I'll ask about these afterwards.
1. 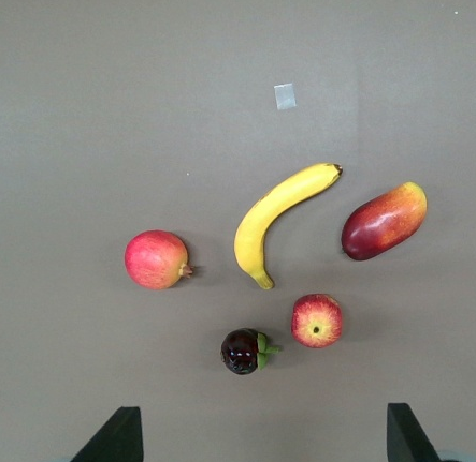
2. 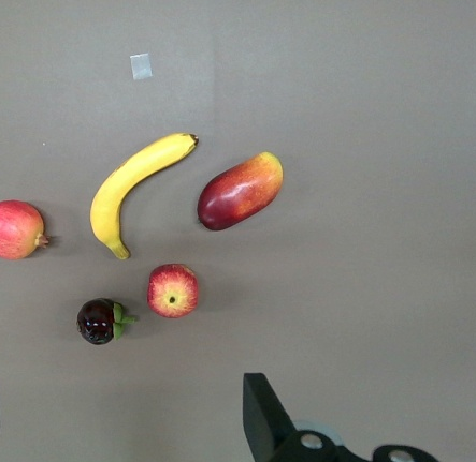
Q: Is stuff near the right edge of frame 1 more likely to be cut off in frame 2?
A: no
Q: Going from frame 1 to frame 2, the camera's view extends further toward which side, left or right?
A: right
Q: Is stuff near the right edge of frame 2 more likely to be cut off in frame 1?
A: yes
